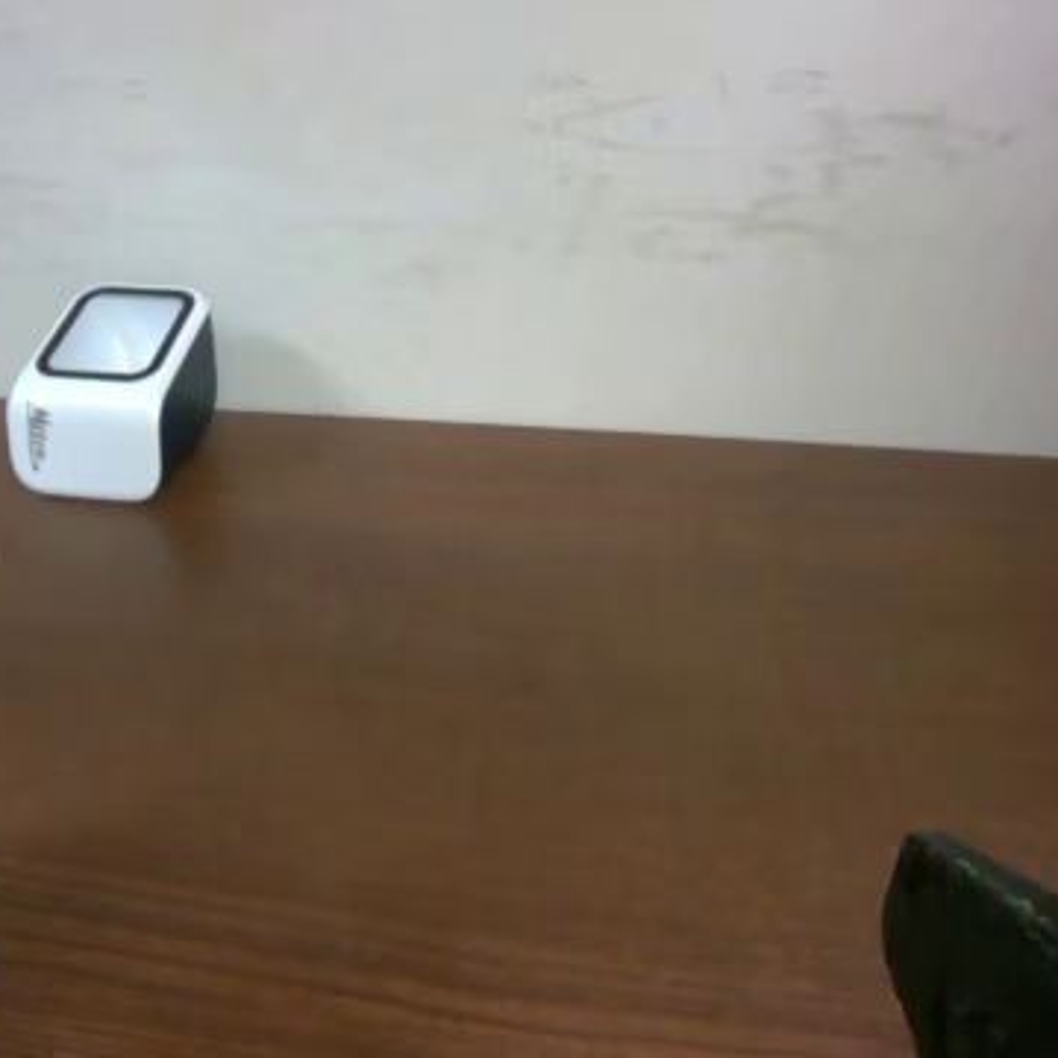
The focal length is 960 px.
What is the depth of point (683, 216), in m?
0.556
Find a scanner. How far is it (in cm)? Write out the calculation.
Pixel: (113, 389)
Edge pixels: (13, 389), (216, 397)
Size in pixels = √((216 − 13)² + (397 − 389)²) = 203 px
True size ≈ 11.9 cm
Distance = focal length × true size ÷ size in pixels = 960 × 11.9 ÷ 203 = 56.3 cm
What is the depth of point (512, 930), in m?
0.290
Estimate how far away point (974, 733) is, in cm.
37.1
